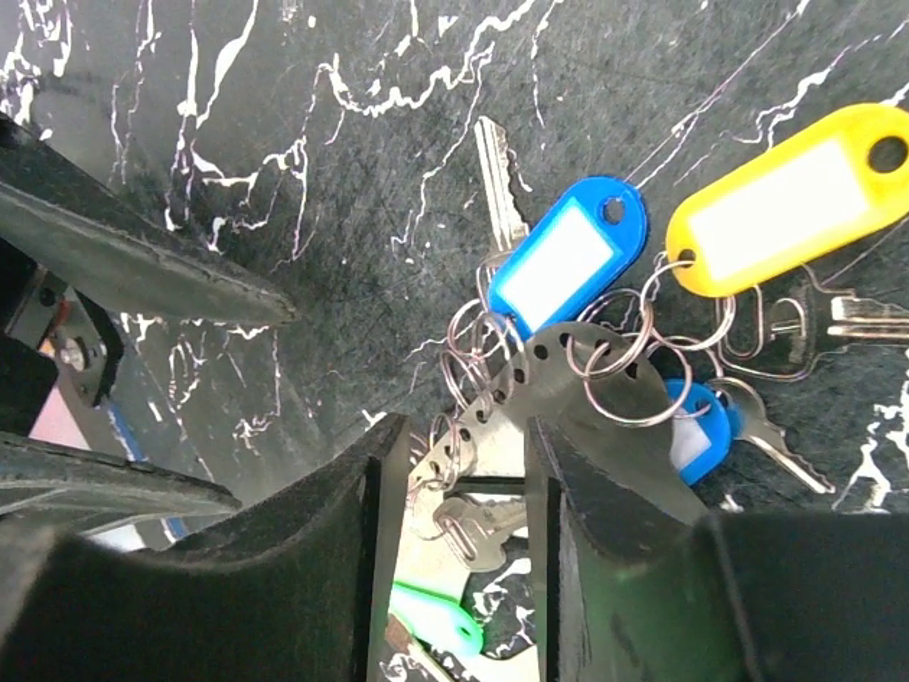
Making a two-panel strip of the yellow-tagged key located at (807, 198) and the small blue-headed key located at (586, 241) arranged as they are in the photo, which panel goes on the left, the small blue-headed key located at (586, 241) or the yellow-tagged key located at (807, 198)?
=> The small blue-headed key.
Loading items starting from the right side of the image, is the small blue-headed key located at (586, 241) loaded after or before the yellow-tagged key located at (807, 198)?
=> After.
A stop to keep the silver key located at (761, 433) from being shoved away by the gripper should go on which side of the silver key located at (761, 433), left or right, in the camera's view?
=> Right.
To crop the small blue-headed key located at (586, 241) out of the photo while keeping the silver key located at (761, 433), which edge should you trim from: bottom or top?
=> Top.
